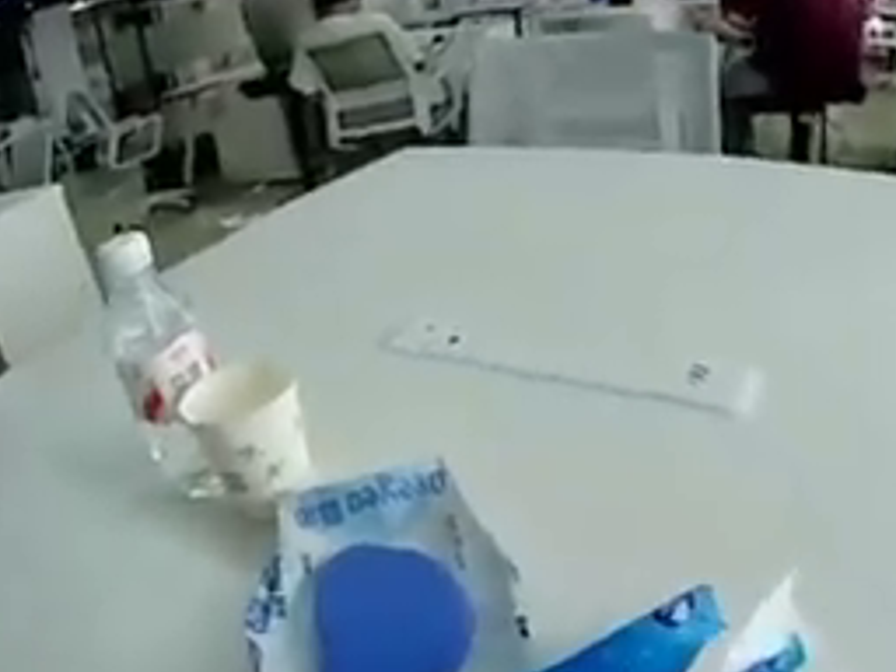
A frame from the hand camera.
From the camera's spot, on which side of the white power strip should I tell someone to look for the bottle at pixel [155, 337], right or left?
Left

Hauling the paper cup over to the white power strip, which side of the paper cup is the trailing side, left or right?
Left

